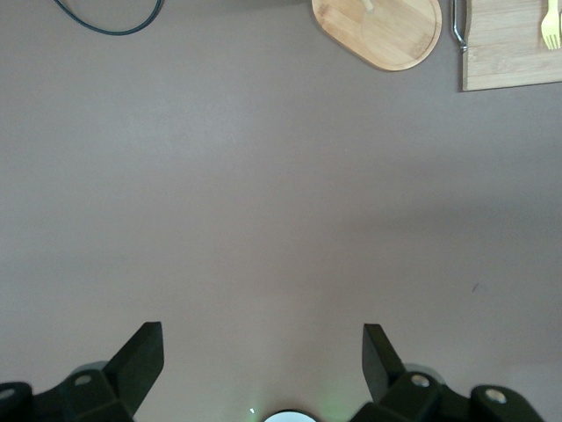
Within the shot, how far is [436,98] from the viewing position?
57.4 cm

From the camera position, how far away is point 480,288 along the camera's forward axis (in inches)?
25.30

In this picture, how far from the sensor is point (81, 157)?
622 millimetres

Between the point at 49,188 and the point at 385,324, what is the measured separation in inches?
27.36

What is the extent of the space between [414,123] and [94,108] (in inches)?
22.25

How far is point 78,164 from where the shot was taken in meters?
0.625

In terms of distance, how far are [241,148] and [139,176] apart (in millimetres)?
199

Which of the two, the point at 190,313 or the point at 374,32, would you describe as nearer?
the point at 374,32

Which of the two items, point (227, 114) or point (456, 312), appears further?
point (456, 312)

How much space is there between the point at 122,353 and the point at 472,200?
0.633m

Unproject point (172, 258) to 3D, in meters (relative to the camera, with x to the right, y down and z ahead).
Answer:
(-0.215, 0.085, 0.657)

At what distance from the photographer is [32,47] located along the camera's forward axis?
0.585 metres

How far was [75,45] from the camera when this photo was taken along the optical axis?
0.581 metres

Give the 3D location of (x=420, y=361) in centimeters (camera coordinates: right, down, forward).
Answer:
(27.5, 29.6, 68.1)

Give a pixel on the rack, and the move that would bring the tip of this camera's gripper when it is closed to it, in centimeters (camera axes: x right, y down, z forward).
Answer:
(386,35), offset (17.8, -35.3, 38.4)

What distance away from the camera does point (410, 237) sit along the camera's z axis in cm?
62.8

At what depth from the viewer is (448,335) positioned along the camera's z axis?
2.184ft

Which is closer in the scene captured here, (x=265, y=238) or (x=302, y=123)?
(x=302, y=123)
